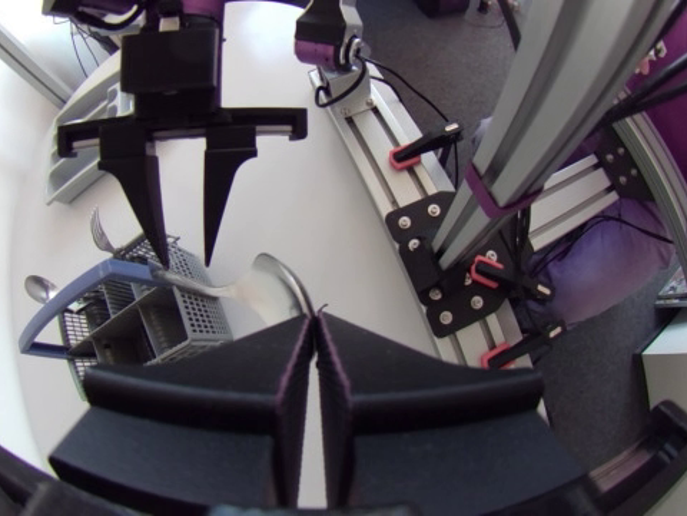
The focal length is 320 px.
(1) If you stretched a string from point 319,128 straight to point 510,154, how long would it be? [inches] No need to be exact. Tell me briefly.
Solution: Roughly 15 inches.
(2) If you stretched a string from point 384,46 straight to point 362,93, how long would it be? [inches] No need to be exact. Tell me briefly.
Solution: Roughly 51 inches.
(3) If you stretched a string from point 525,184 straight to point 385,82, how long would it be? [inches] No need to be exact. Tell me briefly.
Solution: Roughly 16 inches.
(4) I want to know how far point 525,184 is from the camera. [inches] No need to be exact. Tell me briefly.
Solution: Maybe 5 inches.
(5) Which sits in front relative to the camera, point 319,128 or point 510,154? Tell me briefly.
Solution: Closer: point 510,154
(6) Does the gap between the lens and point 385,82 exceed 10 inches? (Y/N)
Solution: Y.
(7) As seen in the photo, which lies farther from the camera: point 384,46 or point 362,93? Tell me briefly.
Solution: That would be point 384,46.
